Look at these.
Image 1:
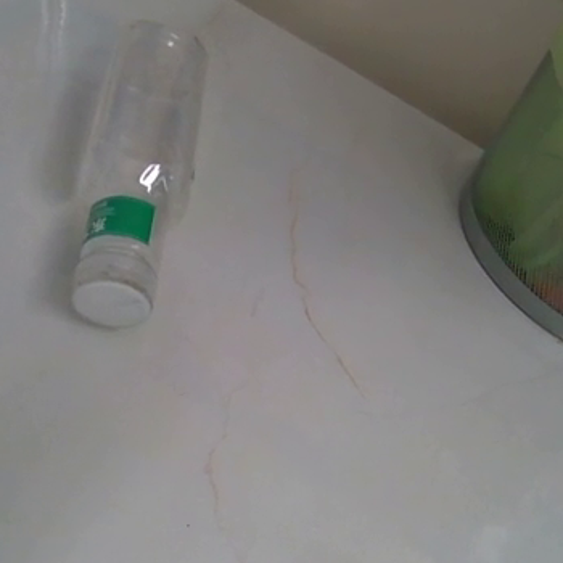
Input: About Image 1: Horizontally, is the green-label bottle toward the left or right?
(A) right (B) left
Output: (B)
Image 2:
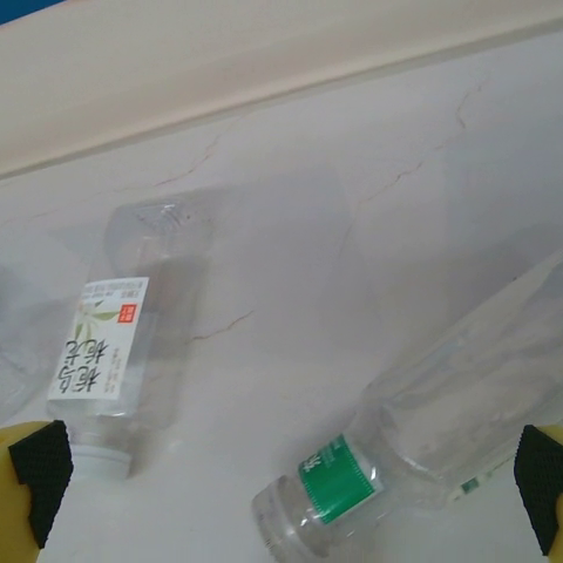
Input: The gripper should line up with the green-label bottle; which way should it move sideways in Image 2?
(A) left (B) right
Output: (B)
